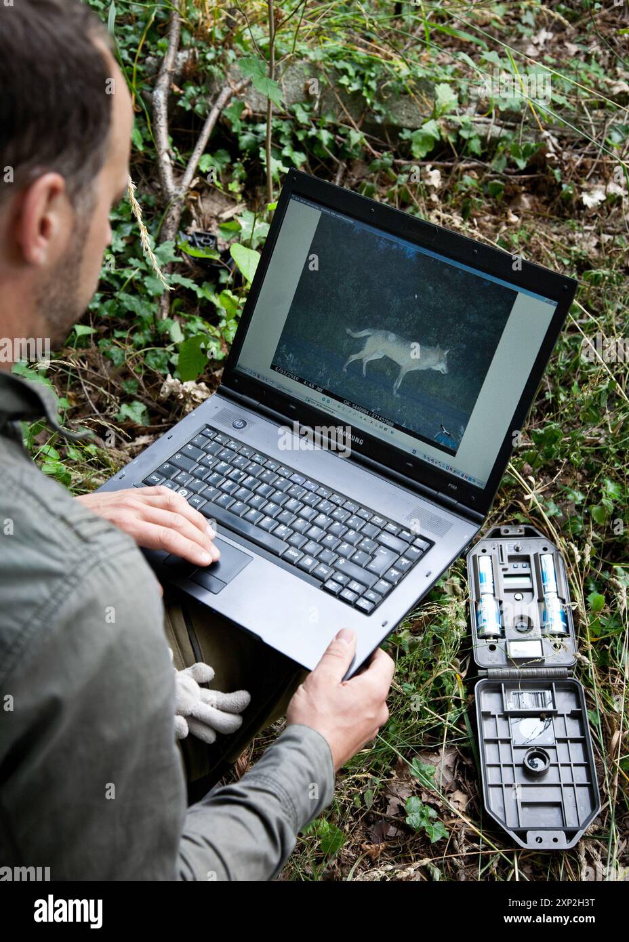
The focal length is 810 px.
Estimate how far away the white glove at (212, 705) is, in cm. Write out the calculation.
Opposite edges: (206, 664), (206, 743)
True size: about 16.0 cm
Apparent size = 743 - 664 = 79 px
Depth = focal length * true size / apparent size = 810 * 16.0 / 79 = 164.1 cm
